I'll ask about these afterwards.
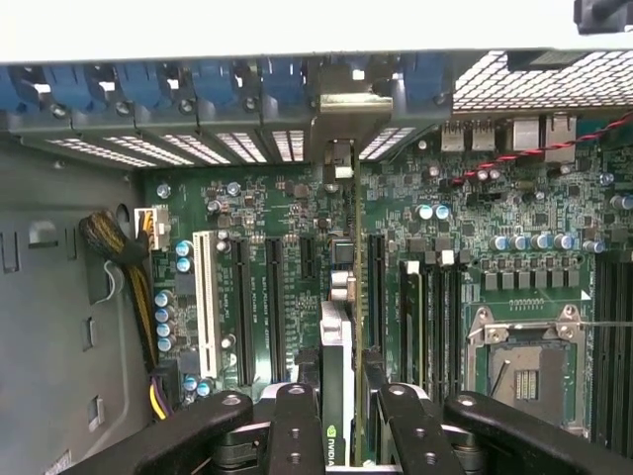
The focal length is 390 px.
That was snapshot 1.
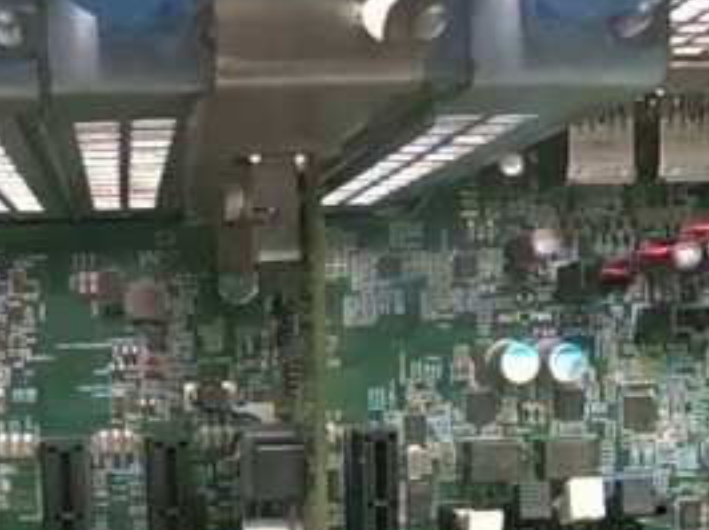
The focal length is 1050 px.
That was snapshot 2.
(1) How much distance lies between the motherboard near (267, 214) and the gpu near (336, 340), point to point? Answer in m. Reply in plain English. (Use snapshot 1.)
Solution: The motherboard near (267, 214) and the gpu near (336, 340) sit about 0.121m from each other.
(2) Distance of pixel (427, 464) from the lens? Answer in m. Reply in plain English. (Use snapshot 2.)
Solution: Along the camera's viewing axis, pixel (427, 464) is 0.219m out.
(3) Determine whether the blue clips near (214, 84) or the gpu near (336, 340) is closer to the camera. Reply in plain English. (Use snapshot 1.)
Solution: Of the blue clips near (214, 84) and the gpu near (336, 340), the camera is closer to the blue clips.
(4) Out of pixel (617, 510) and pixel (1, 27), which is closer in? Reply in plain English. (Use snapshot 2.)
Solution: From the camera's viewpoint, the closer of pixel (617, 510) and pixel (1, 27) is pixel (1, 27).
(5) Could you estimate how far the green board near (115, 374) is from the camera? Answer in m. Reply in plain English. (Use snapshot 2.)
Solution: From the lens, the green board near (115, 374) is about 0.208m away.
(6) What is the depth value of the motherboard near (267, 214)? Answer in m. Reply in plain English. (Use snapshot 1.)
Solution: As far as I can tell, the motherboard near (267, 214) is 0.239m from the camera.
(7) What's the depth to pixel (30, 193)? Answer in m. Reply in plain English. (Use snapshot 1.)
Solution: From the lens, pixel (30, 193) is about 0.145m away.
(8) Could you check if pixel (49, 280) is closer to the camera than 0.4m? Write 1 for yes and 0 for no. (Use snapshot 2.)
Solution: 1
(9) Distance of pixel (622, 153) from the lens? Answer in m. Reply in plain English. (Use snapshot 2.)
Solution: The camera sees pixel (622, 153) at a depth of 0.215m.
